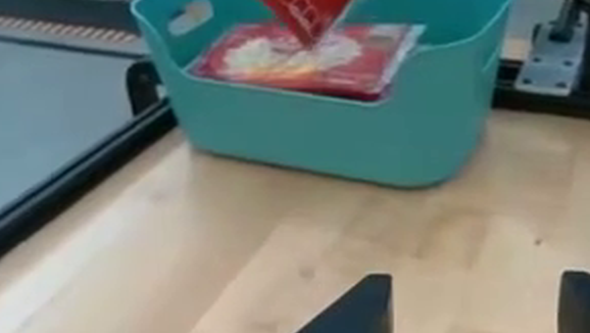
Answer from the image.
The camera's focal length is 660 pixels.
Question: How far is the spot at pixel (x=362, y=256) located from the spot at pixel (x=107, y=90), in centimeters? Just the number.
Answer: 256.9

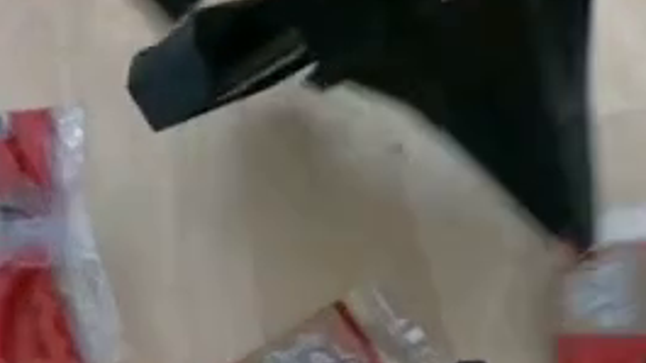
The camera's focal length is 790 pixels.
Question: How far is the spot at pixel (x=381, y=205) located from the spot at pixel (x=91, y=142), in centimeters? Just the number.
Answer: 9.7

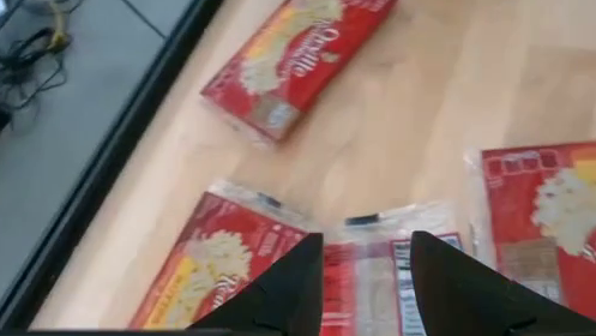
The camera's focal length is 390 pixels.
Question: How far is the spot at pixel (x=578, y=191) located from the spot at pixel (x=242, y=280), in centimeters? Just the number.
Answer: 20.6

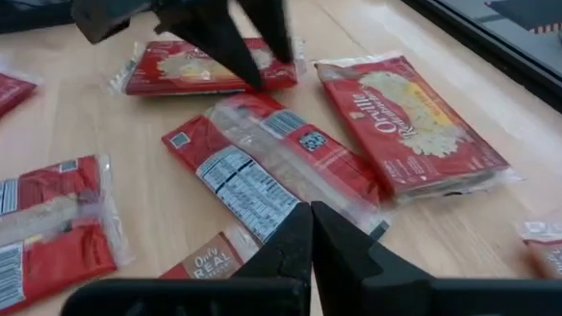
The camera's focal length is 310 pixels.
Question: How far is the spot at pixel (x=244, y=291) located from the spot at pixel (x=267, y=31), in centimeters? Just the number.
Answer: 23.2

